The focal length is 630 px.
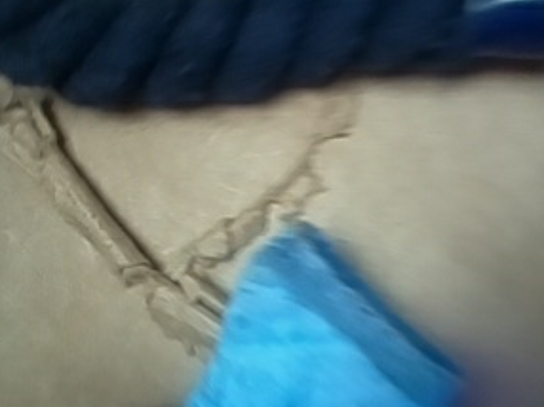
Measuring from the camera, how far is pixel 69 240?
3.96 inches

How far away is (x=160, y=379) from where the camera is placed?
0.095m

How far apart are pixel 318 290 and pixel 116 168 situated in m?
0.044

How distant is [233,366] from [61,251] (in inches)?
1.66

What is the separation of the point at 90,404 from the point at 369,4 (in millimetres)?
72

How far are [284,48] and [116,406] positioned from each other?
0.059 m

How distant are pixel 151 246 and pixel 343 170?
0.032m

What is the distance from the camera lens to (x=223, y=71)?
0.093 m

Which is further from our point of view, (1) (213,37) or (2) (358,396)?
(1) (213,37)

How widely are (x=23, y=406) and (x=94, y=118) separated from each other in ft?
0.154

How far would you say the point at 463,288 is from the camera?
8.9cm

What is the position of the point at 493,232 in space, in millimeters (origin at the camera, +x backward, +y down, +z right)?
(-89, 4, 32)

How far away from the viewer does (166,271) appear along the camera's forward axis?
9.7 centimetres

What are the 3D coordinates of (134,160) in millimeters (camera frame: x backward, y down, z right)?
(-101, -7, -21)

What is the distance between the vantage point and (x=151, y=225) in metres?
0.099

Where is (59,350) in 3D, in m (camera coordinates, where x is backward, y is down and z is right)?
(-0.099, 0.023, -0.034)

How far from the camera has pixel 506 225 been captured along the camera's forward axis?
8.9 cm

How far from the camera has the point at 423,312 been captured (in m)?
0.090

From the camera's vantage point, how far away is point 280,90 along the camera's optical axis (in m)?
0.096

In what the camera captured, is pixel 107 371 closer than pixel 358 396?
No
